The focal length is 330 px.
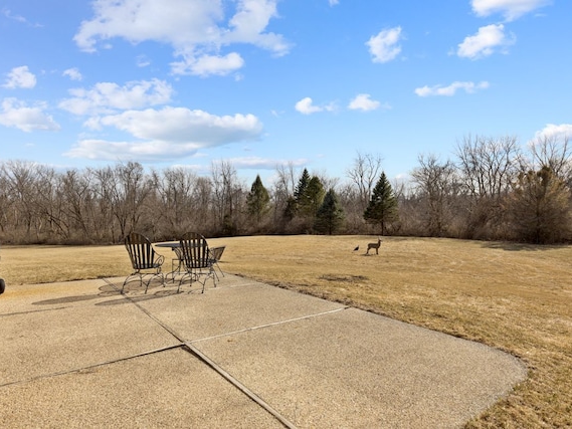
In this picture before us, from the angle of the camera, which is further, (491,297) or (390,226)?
(390,226)

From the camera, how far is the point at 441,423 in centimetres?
203

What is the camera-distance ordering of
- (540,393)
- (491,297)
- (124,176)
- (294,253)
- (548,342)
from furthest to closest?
1. (124,176)
2. (294,253)
3. (491,297)
4. (548,342)
5. (540,393)

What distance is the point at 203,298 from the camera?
522cm

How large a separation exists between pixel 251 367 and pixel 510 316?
12.9 ft

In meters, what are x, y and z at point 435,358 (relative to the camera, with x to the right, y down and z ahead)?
(1.38, 1.33, 3.01)

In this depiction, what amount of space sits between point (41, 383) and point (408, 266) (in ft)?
44.1

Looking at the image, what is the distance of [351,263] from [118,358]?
11996 millimetres

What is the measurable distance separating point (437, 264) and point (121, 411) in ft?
47.7

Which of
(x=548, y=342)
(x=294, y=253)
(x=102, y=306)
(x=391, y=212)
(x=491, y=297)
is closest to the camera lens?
(x=548, y=342)

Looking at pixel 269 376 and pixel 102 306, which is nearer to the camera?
pixel 269 376

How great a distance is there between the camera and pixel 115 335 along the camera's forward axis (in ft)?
11.8

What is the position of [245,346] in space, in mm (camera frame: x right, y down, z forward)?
(-397, 1309, 3293)

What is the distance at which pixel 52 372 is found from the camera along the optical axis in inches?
108

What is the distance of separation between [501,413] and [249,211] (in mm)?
38381

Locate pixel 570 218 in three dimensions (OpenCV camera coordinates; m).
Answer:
(19.39, 0.28, 21.99)

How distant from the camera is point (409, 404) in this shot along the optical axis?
2249mm

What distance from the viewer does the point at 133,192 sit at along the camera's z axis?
38.8 meters

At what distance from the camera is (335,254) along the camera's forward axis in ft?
57.9

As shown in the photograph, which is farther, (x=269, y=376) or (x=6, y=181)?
(x=6, y=181)

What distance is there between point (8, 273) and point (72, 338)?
21.1ft

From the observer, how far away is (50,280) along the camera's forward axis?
677 centimetres

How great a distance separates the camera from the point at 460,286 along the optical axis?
318 inches
